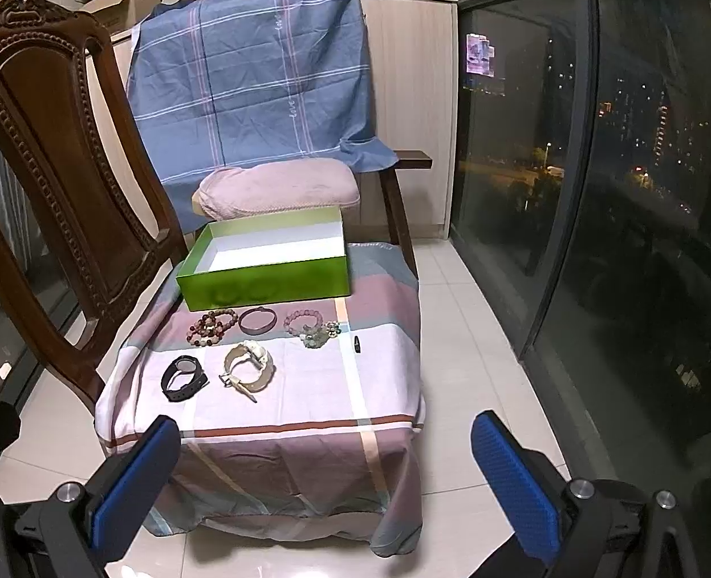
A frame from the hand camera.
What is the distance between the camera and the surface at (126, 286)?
Roughly 17.8 inches.
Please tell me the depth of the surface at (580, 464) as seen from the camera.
The camera is 25.5 inches from the surface at (580, 464).
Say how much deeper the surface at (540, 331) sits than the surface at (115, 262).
Roughly 18.0 inches farther from the camera.
